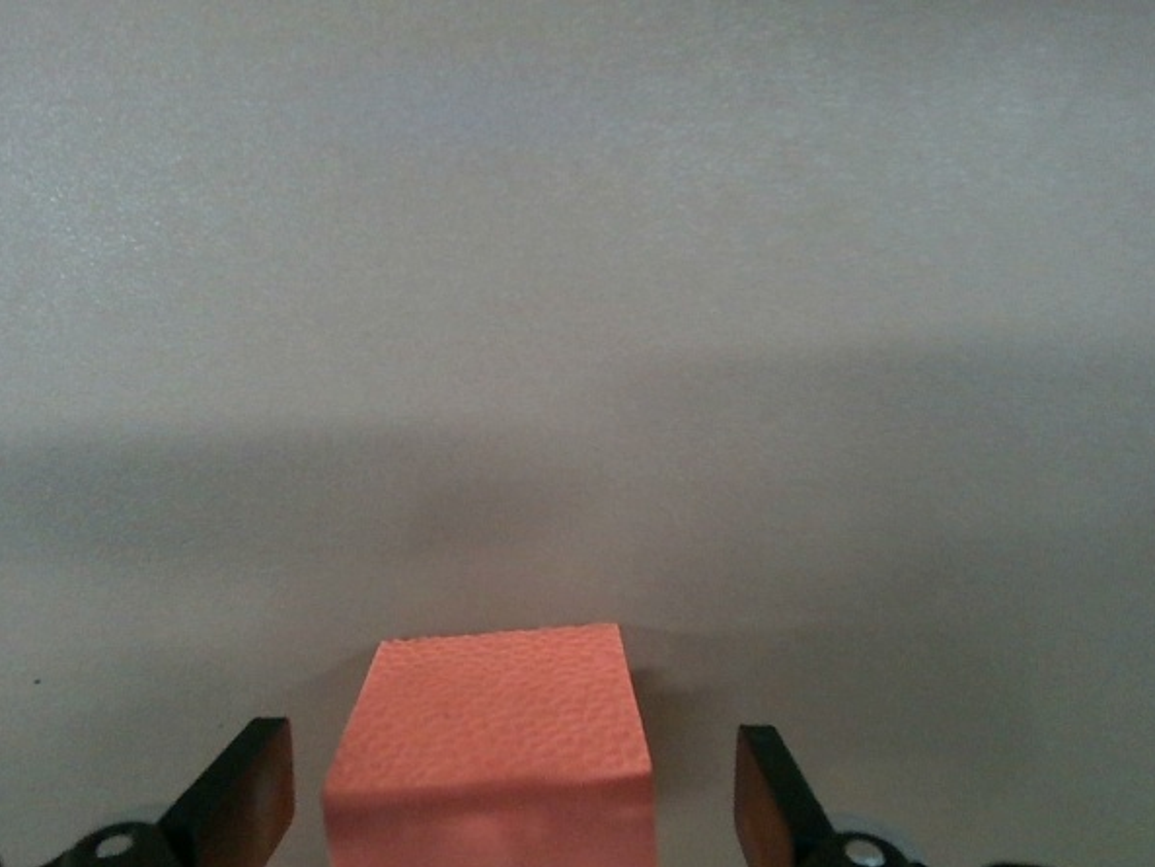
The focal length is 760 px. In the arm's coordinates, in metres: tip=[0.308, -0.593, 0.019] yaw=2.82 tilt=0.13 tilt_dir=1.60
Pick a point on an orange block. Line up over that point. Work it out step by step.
Orange block: at (489, 780)
Spot straight below the gripper: (515, 761)
Error right in the image ≈ -0.003 m
Error up in the image ≈ 0.017 m, ignoring height (the point only appears below the landing spot because of the viewpoint)
Image right, in the arm's axes = (cos(yaw), sin(yaw)) = (cos(2.82), sin(2.82)) = (-0.949, 0.316)
Image up, in the arm's axes = (-sin(yaw), cos(yaw)) = (-0.316, -0.949)
Move = error right × image right + error up × image up = -0.003 × (-0.949, 0.316) + 0.017 × (-0.316, -0.949) = (-0.003, -0.017) m
Goal = tip + move = (0.308, -0.593) + (-0.003, -0.017) = (0.305, -0.610) m
Length of the move = √((-0.003)² + (-0.017)²) = 0.017 m
Lined up to begin with (within 0.02 m)? 0.017 < 0.02, so yes
